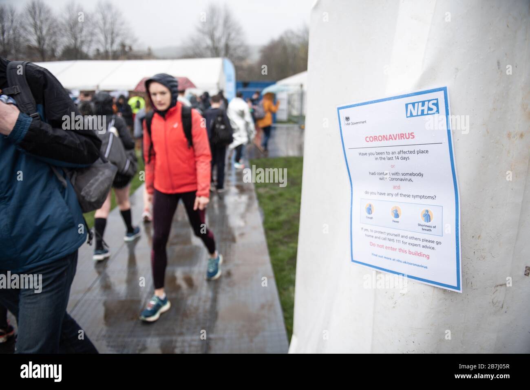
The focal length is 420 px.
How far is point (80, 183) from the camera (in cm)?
179.6
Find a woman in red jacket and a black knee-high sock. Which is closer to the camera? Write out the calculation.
Woman in red jacket: pixel (176, 179), depth ≈ 267.7 cm
Black knee-high sock: pixel (100, 231), depth ≈ 341.5 cm
Depths: 267.7 < 341.5
Closer to the camera: woman in red jacket
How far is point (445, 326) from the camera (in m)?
1.234
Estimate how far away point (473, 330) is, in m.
1.244
